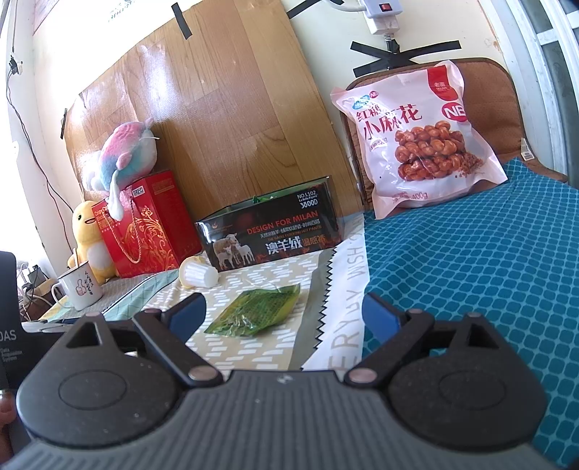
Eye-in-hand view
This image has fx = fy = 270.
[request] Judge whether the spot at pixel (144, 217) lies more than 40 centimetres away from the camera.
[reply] yes
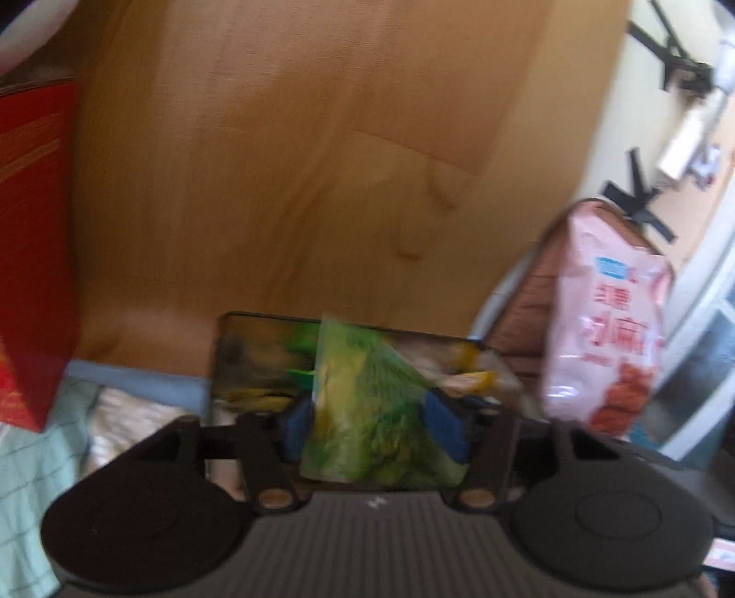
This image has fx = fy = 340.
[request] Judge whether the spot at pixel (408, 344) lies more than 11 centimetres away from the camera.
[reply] yes
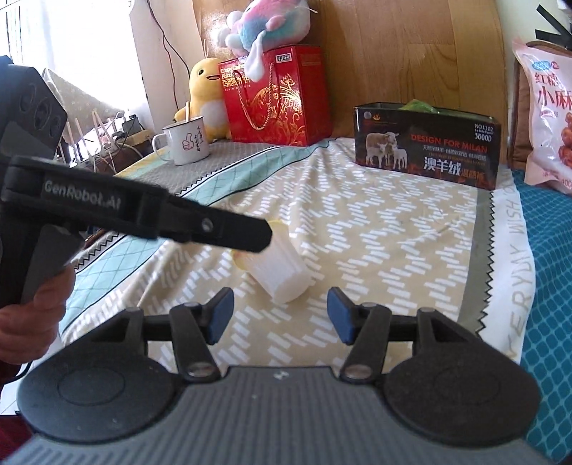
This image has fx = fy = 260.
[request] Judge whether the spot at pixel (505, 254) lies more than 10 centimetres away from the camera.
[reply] yes
